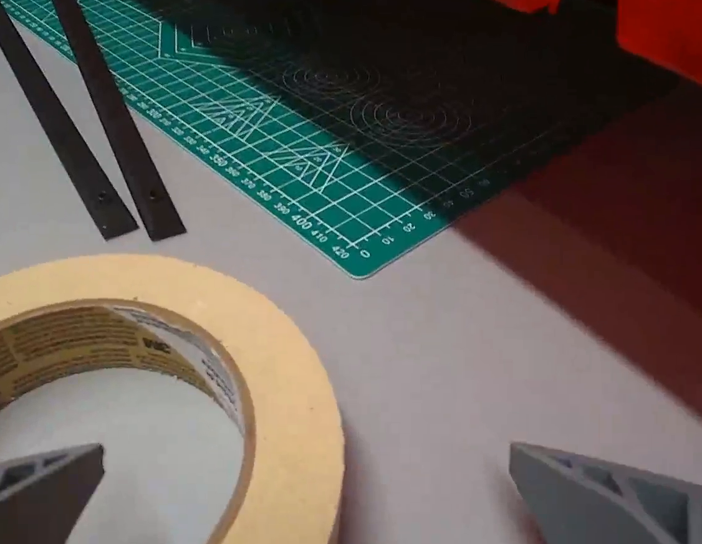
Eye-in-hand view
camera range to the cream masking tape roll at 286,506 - 4.2 inches
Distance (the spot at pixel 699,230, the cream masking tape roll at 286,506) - 7.0 inches
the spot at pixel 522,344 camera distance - 6.7 inches
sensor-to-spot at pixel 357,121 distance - 10.0 inches
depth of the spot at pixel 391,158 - 9.2 inches
